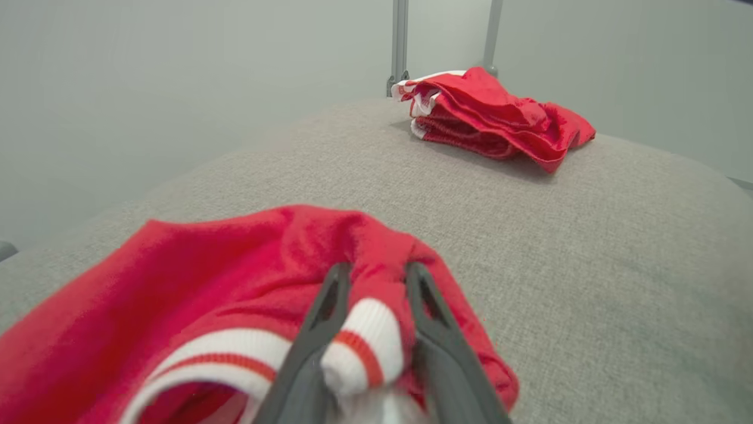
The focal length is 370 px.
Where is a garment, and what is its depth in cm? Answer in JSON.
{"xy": [468, 115], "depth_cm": 32.0}
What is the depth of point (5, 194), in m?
0.450
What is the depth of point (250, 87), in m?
0.703
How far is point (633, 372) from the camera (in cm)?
17.0
